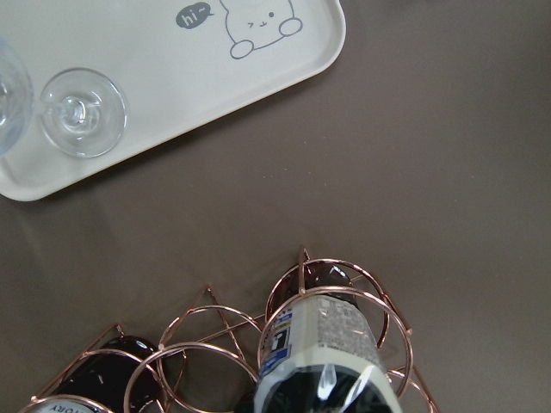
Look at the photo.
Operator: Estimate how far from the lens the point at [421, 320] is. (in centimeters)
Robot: 34.6
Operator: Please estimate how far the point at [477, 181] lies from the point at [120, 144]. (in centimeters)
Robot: 29.3
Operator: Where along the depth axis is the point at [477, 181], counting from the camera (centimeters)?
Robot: 32.7
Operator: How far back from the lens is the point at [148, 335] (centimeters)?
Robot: 35.1
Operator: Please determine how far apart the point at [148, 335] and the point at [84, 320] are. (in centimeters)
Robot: 5.7
